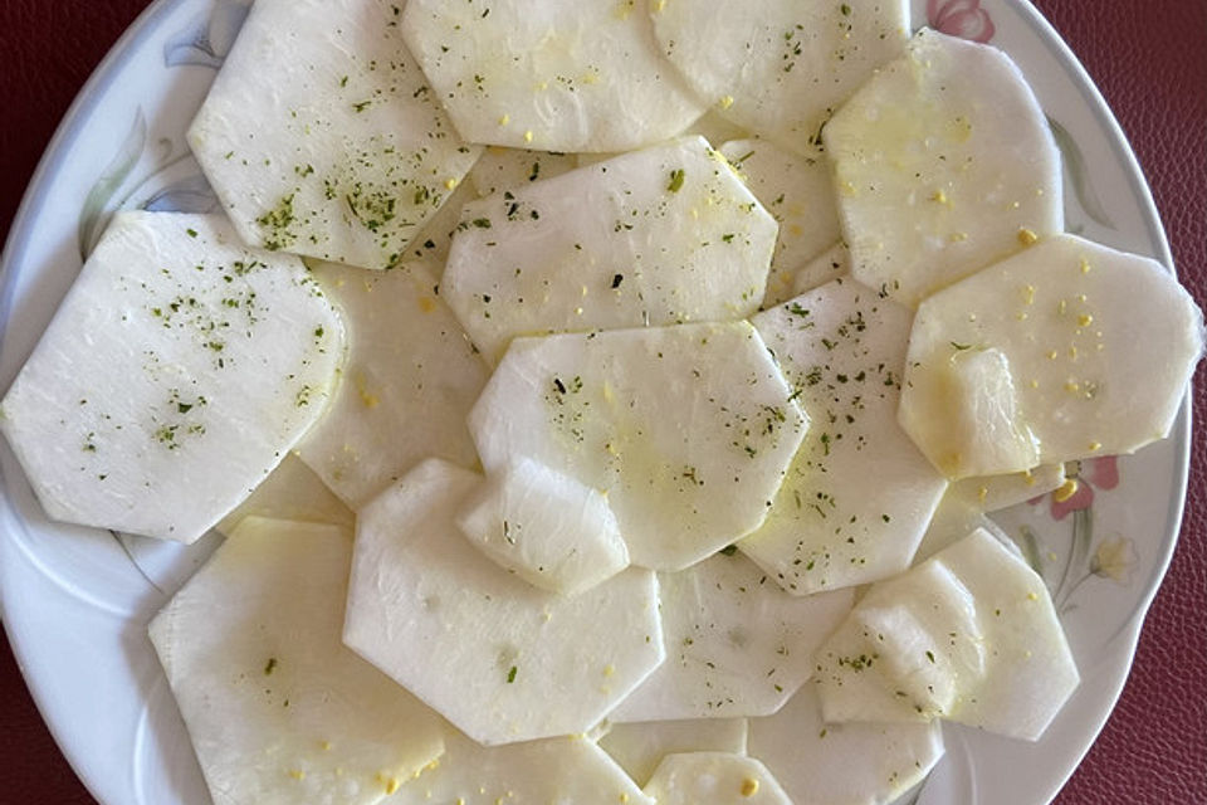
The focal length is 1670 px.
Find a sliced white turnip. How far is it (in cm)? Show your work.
Position in the image: (650, 428)
Edges: (487, 390), (788, 460)
Size in pixels = sqrt((788 - 487)^2 + (460 - 390)^2) = 309 px
Physical size: about 6.7 cm
Depth = focal length * physical size / size in pixels = 1670 * 6.7 / 309 = 36.2 cm
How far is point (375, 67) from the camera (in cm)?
35.2
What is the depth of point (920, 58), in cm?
36.1
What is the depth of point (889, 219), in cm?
36.3
